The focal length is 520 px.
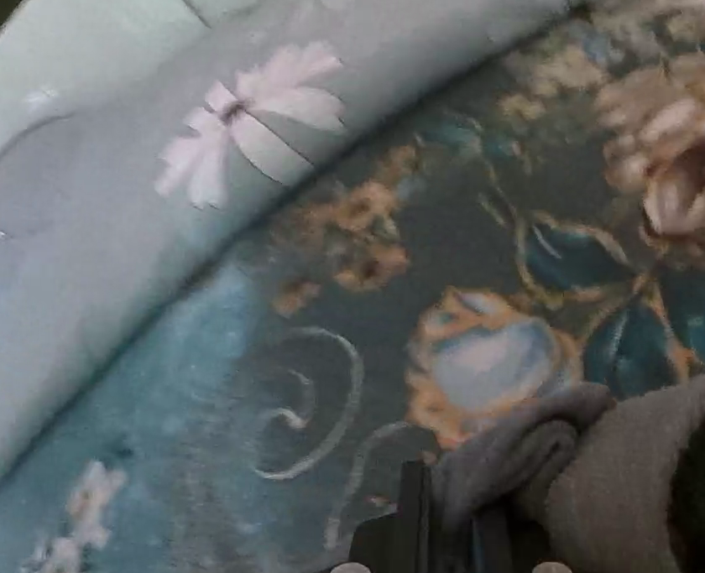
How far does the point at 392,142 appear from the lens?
34.3 cm

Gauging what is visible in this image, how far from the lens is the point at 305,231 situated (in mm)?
340

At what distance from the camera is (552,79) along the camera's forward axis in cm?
28.2

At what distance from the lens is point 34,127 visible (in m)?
1.225

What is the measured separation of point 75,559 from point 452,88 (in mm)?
448

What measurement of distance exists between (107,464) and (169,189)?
0.725ft

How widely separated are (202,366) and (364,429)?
15.5cm

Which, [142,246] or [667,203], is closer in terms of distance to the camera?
[667,203]

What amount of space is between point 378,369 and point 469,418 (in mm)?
56

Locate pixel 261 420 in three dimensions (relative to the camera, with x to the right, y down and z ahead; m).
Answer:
(-0.049, 0.069, 0.261)

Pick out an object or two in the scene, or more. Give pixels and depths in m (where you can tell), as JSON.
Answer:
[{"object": "light blue duvet", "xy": [242, 120], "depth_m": 0.381}, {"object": "grey knit", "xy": [679, 481]}]

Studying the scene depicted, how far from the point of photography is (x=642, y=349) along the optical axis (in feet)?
0.514

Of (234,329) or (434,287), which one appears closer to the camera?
(434,287)

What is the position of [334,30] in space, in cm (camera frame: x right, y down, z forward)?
(-2.3, -22.0, 40.4)

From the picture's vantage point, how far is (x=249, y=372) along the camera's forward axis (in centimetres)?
29.1

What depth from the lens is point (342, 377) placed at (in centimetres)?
24.2

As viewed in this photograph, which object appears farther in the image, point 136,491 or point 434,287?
point 136,491

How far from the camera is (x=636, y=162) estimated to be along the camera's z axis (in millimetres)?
206
